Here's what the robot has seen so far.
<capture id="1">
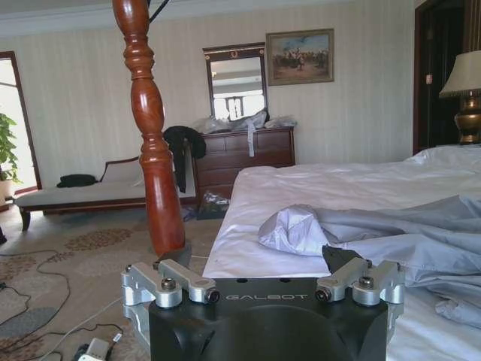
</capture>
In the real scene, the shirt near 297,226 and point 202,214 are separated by 2.72 m, point to point.
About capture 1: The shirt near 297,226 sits 0.57 m from the camera.
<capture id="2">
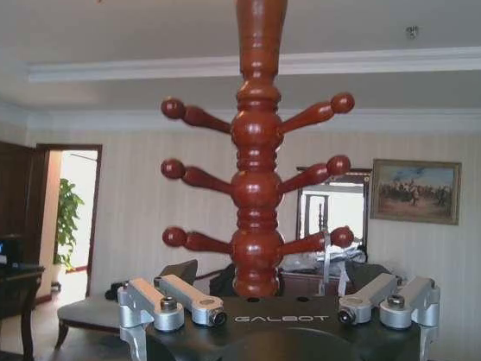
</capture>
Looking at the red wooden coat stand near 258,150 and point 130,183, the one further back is point 130,183.
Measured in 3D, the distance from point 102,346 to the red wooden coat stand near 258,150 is 3.54 m.
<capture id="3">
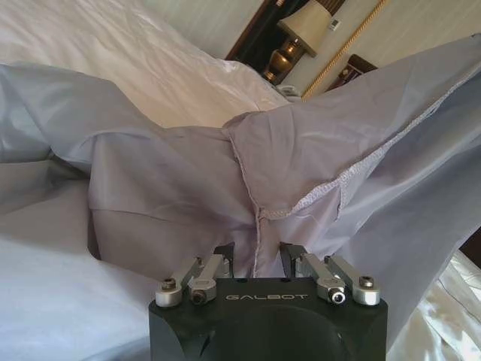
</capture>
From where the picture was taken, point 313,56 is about 2.70 m away.
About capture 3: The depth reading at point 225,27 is 3.55 m.
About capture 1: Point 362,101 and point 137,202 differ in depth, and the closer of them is point 137,202.
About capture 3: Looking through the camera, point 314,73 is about 2.64 m away.
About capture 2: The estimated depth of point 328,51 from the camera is 2.54 m.
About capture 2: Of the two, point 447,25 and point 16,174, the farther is point 16,174.
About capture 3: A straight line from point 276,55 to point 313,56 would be 0.36 m long.
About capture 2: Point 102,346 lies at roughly 3.32 m from the camera.
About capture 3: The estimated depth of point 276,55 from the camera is 2.59 m.
